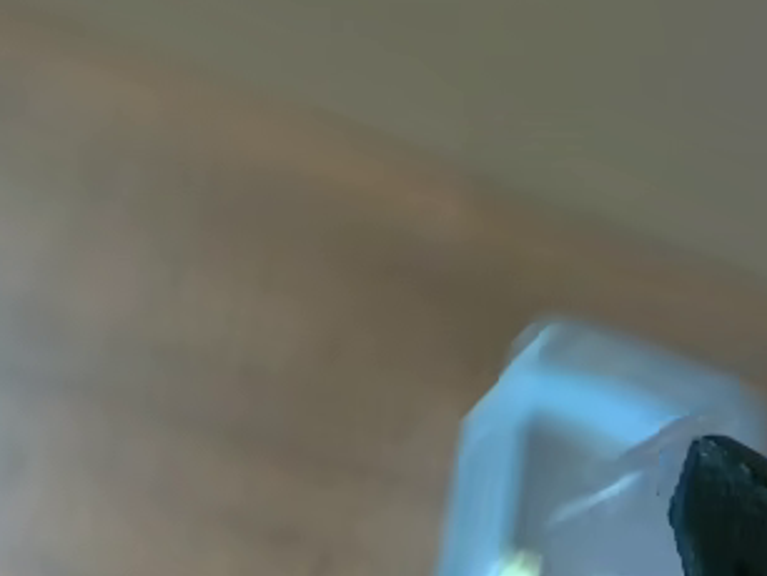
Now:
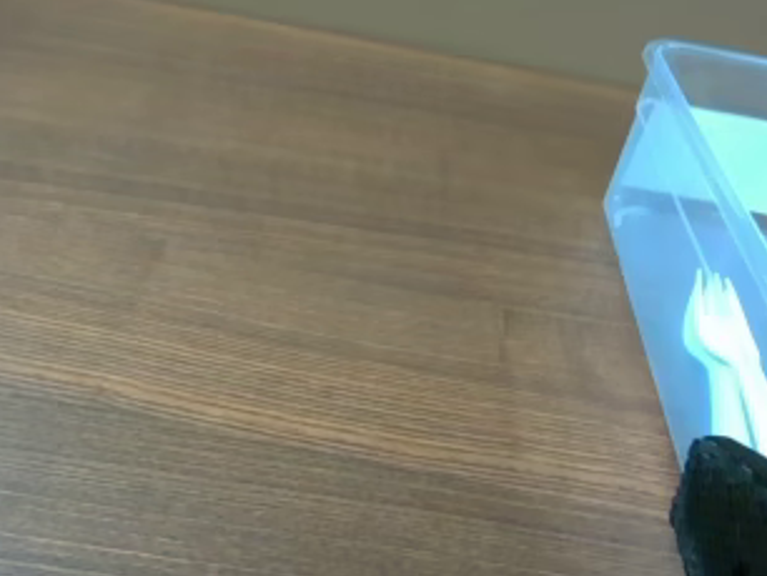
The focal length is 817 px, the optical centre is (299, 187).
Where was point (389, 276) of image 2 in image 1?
[231, 506]
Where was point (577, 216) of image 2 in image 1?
[442, 427]
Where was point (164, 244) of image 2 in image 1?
[33, 454]
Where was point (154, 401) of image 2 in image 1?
out of view
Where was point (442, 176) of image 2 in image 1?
[325, 362]
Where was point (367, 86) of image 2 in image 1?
[291, 213]
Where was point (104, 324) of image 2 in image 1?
out of view
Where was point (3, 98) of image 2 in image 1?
out of view
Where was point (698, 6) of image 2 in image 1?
[654, 172]
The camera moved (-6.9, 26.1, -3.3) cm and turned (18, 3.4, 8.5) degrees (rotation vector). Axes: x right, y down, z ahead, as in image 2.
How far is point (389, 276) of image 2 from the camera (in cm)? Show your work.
Same point in image 1: (231, 506)
Lens distortion: small
Corrected for the turn = (231, 506) rotated by (-18, -3.4, -8.5) degrees = (243, 871)
Parallax in y = 871 - 276 = 595 px
Pixels from centre = 871 - 187 = 684 px
Depth = (focal length * move down - pixels from centre * move ahead) / parallax = (817 * 26.1 - 684 * (-3.3)) / 595 = (21323.7 - (-2257.2)) / 595 = 23580.9 / 595 = 39.6 cm
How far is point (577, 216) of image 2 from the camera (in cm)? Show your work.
Same point in image 1: (442, 427)
Lens distortion: small
Corrected for the turn = (442, 427) rotated by (-18, -3.4, -8.5) degrees = (470, 714)
Parallax in y = 714 - 216 = 498 px
Pixels from centre = 714 - 187 = 527 px
Depth = (focal length * move down - pixels from centre * move ahead) / parallax = (817 * 26.1 - 527 * (-3.3)) / 498 = (21323.7 - (-1739.1)) / 498 = 23062.8 / 498 = 46.3 cm
